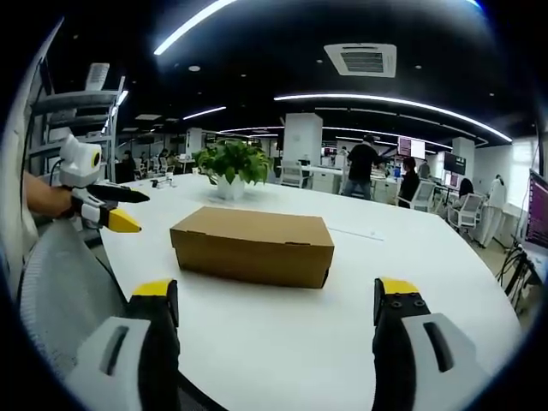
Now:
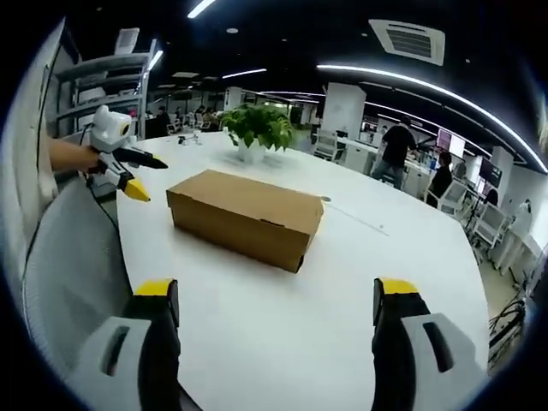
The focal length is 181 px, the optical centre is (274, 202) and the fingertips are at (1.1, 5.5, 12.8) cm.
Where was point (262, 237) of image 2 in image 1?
[280, 260]
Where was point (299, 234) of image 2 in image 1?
[323, 248]
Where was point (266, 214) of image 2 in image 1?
[285, 237]
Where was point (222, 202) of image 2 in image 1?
[235, 233]
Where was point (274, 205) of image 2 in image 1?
[287, 229]
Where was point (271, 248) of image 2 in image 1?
[293, 270]
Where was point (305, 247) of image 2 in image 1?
[329, 260]
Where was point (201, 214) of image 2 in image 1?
[211, 249]
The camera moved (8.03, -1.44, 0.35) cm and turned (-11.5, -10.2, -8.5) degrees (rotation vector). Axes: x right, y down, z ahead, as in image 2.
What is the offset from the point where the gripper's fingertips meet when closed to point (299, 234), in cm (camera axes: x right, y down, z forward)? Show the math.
Same point in image 1: (323, 248)
Lens distortion: small
Corrected for the turn = (323, 248) rotated by (11.5, 10.2, 8.5) degrees = (352, 222)
Shift in x = 352 - 299 = 53 px
Pixels from centre = 352 - 274 = 78 px
Depth = (focal length * move right - pixels from centre * move ahead) / shift = (181 * 8.03 - 78 * 0.35) / 53 = (1453.43 - 27.3) / 53 = 1426.13 / 53 = 26.9 cm
Right of the camera = (x - centre x) * depth / focal length = (299 - 274) * 26.9 / 181 = 3.7 cm
Down from the camera = (y - centre y) * depth / focal length = (234 - 202) * 26.9 / 181 = 4.8 cm
Offset = (right, down, depth) - fingertips = (3.7, 4.8, 26.9) - (1.1, 5.5, 12.8) = (2.6, -0.7, 14.1) cm
Between the fingers? no
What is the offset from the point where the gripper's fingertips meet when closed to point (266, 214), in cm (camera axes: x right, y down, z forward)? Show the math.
Same point in image 1: (285, 237)
Lens distortion: small
Corrected for the turn = (285, 237) rotated by (11.5, 10.2, 8.5) degrees = (315, 204)
Shift in x = 315 - 266 = 49 px
Pixels from centre = 315 - 274 = 41 px
Depth = (focal length * move right - pixels from centre * move ahead) / shift = (181 * 8.03 - 41 * 0.35) / 49 = (1453.43 - 14.35) / 49 = 1439.08 / 49 = 29.4 cm
Right of the camera = (x - centre x) * depth / focal length = (266 - 274) * 29.4 / 181 = -1.3 cm
Down from the camera = (y - centre y) * depth / focal length = (214 - 202) * 29.4 / 181 = 1.9 cm
Offset = (right, down, depth) - fingertips = (-1.3, 1.9, 29.4) - (1.1, 5.5, 12.8) = (-2.4, -3.6, 16.6) cm
Between the fingers? no
